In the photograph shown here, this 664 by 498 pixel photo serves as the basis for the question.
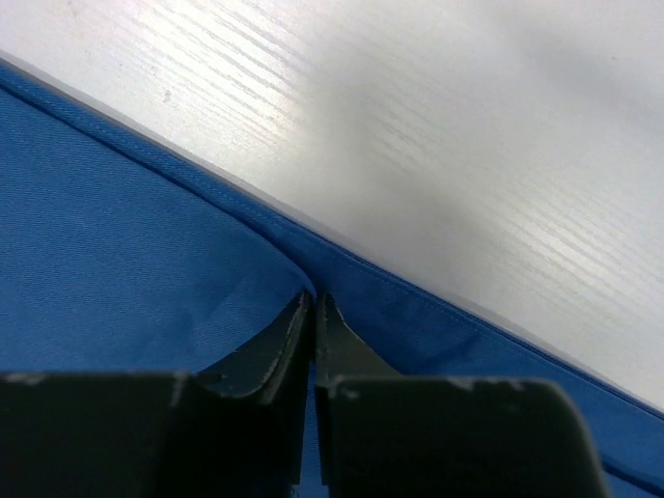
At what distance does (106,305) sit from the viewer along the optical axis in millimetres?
156

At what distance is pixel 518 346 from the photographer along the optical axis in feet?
0.521

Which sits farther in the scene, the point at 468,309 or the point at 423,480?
the point at 468,309

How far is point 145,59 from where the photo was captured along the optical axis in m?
0.128

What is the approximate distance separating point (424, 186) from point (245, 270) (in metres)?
0.071

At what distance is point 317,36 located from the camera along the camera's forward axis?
125 mm

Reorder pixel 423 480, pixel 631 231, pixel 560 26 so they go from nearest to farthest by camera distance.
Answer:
1. pixel 423 480
2. pixel 560 26
3. pixel 631 231

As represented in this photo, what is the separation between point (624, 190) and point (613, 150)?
0.59 inches

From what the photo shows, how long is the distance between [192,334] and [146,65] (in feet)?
0.320

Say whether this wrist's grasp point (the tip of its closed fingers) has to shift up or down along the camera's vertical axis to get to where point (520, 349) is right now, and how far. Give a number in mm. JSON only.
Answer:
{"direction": "down", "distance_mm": 20}

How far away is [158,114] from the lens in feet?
0.439

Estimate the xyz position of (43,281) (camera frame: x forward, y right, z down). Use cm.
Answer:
(15.3, -10.9, 1.1)

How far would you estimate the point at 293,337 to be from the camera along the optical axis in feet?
0.329

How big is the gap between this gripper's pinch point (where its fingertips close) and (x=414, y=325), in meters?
0.039

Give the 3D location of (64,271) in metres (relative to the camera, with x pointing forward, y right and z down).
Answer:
(0.152, -0.099, 0.007)

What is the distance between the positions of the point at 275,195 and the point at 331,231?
0.92 inches

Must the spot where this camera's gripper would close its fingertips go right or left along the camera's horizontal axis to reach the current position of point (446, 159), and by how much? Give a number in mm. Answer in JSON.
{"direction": "right", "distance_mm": 44}

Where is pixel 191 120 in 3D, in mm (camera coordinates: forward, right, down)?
(134, -46, -44)

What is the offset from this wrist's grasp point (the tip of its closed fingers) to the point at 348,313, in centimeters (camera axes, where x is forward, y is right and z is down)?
(0.5, 1.2, 0.6)

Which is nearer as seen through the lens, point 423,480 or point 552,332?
point 423,480

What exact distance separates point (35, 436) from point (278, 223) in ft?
0.377

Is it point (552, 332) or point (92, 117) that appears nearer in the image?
point (92, 117)

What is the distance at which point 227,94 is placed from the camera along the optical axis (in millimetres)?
131

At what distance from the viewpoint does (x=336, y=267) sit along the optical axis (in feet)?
0.487

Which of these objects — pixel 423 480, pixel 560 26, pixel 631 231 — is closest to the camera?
pixel 423 480

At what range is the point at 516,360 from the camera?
0.529 feet

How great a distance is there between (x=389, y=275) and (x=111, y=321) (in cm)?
11.0
